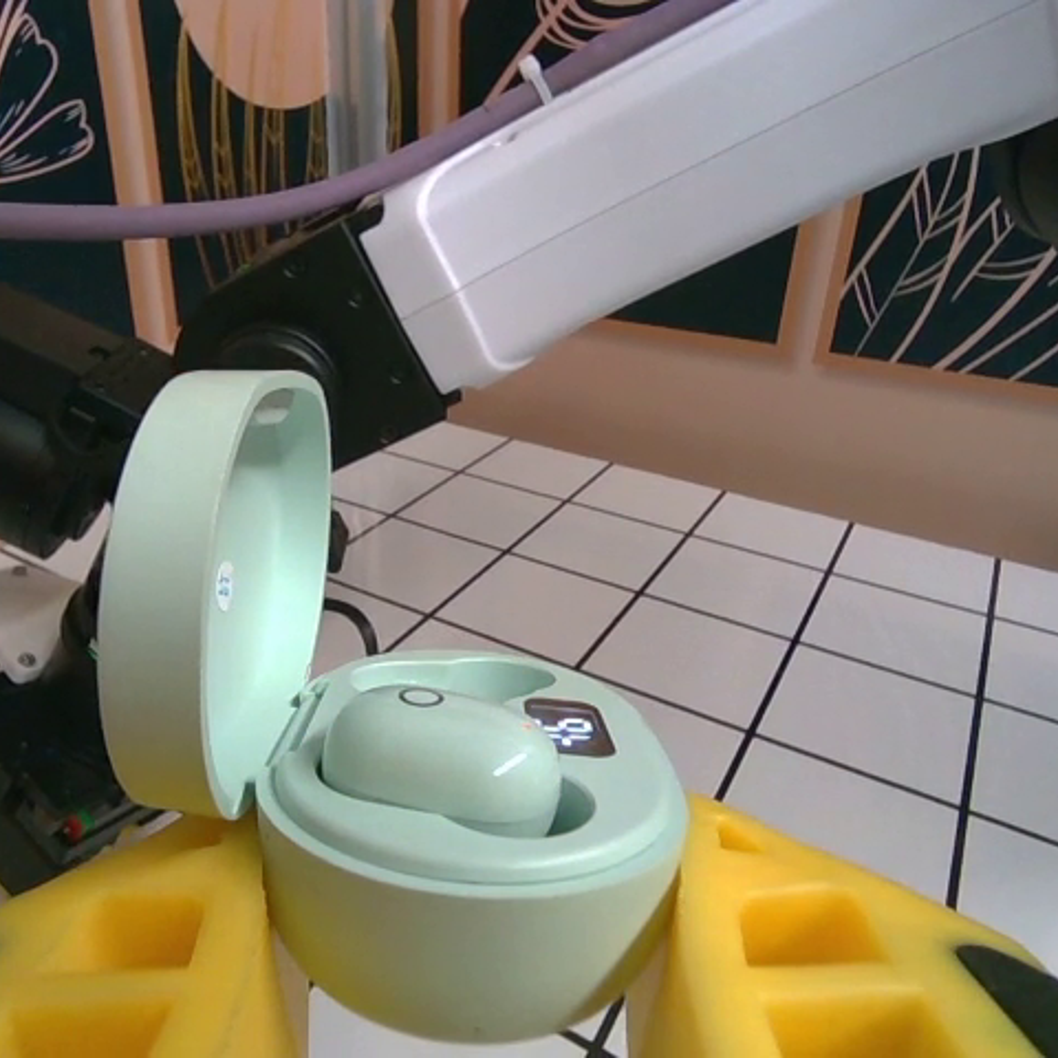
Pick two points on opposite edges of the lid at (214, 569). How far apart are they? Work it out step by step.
Real size ≈ 3.6 cm
Endpoints: (186, 811), (238, 373)
Apparent size = √((238 - 186)² + (811 - 373)²) = 441 px
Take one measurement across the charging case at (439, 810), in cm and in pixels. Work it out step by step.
Real size ≈ 5.6 cm
Endpoints: (119, 484), (619, 994)
Apparent size = √((619 - 119)² + (994 - 484)²) = 714 px
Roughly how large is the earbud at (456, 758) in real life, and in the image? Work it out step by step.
Real size ≈ 2.0 cm
Endpoints: (331, 725), (559, 786)
Apparent size = √((559 - 331)² + (786 - 725)²) = 236 px
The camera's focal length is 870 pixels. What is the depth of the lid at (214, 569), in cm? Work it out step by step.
Depth = focal length · real size / apparent size = 870 · 3.6 / 441 = 7.1 cm
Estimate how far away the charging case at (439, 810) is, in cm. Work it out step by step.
Depth = focal length · real size / apparent size = 870 · 5.6 / 714 = 6.8 cm
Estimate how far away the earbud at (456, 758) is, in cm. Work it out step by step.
Depth = focal length · real size / apparent size = 870 · 2.0 / 236 = 7.4 cm
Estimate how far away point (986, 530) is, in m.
0.68
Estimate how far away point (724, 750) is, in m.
0.44
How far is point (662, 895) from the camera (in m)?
0.07
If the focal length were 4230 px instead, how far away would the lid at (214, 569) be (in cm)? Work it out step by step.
Depth = focal length · real size / apparent size = 4230 · 3.6 / 441 = 34.5 cm
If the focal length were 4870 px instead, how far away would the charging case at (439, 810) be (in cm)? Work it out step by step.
Depth = focal length · real size / apparent size = 4870 · 5.6 / 714 = 38.2 cm
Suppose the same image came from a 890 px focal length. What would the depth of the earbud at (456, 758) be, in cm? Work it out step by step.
Depth = focal length · real size / apparent size = 890 · 2.0 / 236 = 7.5 cm
